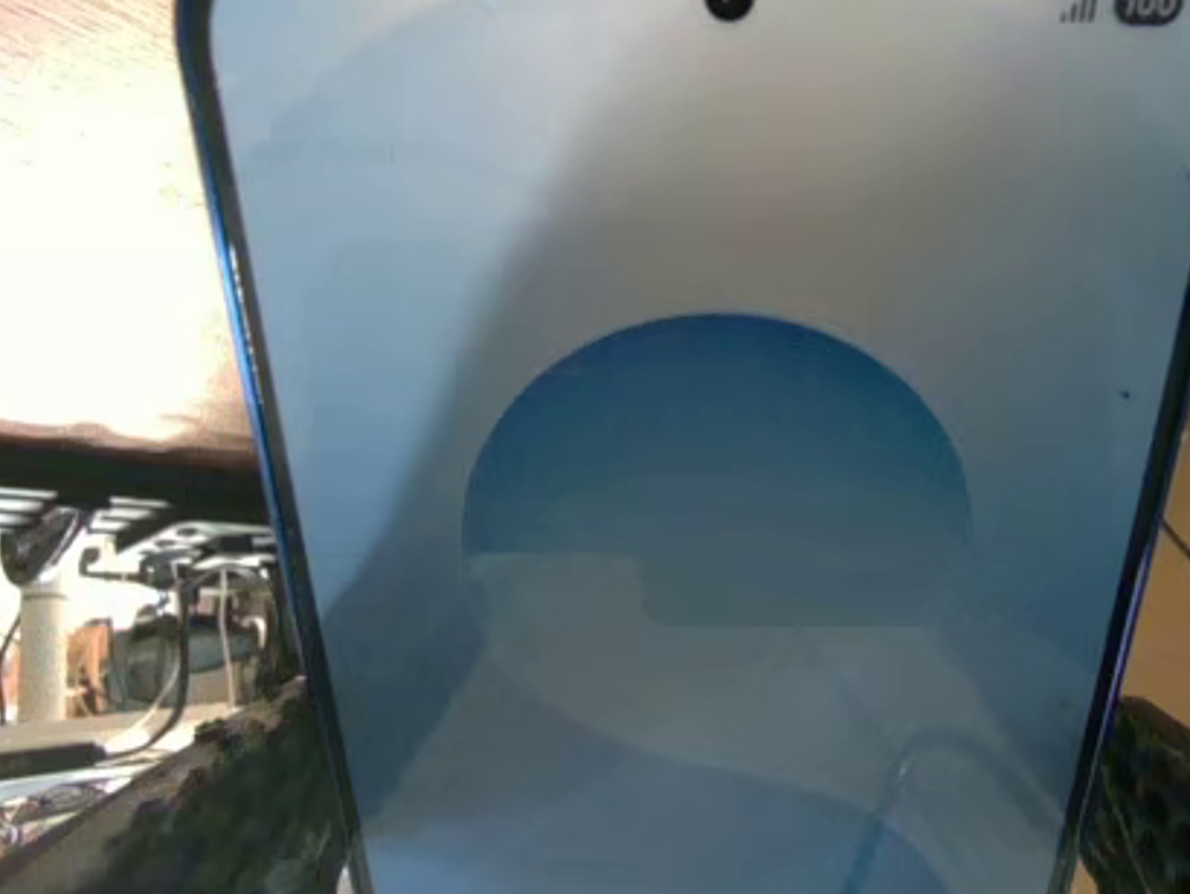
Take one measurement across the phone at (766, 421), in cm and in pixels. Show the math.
Real size ≈ 7.5 cm
Edge pixels: (254, 411), (1176, 430)
Size in pixels = √((1176 − 254)² + (430 − 411)²) = 922 px
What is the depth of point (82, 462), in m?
0.404
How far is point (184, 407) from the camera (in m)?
0.379
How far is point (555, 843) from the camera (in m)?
0.094
